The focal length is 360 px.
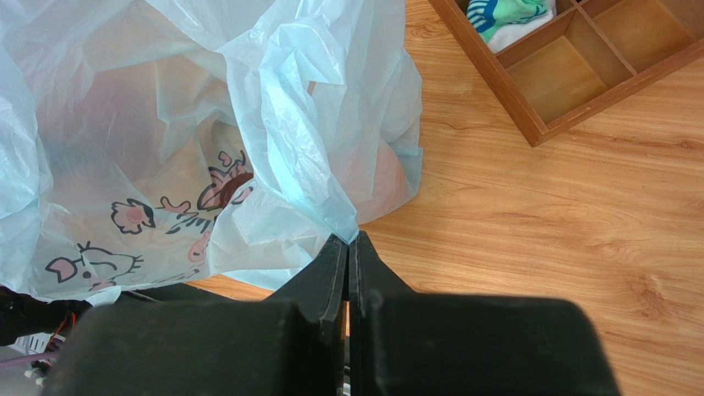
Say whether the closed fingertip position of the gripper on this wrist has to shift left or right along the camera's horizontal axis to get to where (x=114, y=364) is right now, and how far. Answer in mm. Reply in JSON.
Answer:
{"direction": "left", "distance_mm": 20}

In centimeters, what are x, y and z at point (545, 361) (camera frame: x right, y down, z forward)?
(1.7, 1.4, 3.1)

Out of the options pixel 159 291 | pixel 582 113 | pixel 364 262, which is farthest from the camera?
pixel 159 291

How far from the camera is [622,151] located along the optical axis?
0.34 m

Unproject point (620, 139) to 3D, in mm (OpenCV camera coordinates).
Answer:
(264, -55, 339)

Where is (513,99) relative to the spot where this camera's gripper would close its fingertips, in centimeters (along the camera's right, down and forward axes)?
(16.0, -11.1, 18.8)

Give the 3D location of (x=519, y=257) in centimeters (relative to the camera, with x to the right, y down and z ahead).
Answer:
(17.1, 6.0, 35.1)

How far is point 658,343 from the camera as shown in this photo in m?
0.31

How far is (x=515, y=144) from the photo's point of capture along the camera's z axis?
0.37 m

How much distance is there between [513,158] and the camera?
1.199ft

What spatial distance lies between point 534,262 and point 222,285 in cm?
36.0

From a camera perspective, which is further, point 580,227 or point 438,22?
point 438,22

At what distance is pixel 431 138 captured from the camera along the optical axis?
39.4 cm

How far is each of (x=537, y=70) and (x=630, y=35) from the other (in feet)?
0.29

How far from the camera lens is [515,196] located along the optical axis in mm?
360

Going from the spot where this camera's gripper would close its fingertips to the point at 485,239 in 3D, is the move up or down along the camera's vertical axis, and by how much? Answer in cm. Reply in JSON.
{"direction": "down", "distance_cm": 2.6}

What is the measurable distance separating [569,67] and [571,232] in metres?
0.17

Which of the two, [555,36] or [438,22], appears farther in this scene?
[438,22]

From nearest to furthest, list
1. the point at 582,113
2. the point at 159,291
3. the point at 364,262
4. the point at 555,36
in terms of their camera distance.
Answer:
the point at 364,262 → the point at 582,113 → the point at 555,36 → the point at 159,291

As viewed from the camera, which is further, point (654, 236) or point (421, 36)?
point (421, 36)

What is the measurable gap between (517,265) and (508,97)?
0.17m

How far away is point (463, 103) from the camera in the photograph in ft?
1.27

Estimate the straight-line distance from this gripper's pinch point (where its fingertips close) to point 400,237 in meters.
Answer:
0.25

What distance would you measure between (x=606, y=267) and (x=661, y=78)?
0.611ft

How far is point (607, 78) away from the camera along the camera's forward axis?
338mm

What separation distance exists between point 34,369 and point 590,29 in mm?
791

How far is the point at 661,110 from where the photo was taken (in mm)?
332
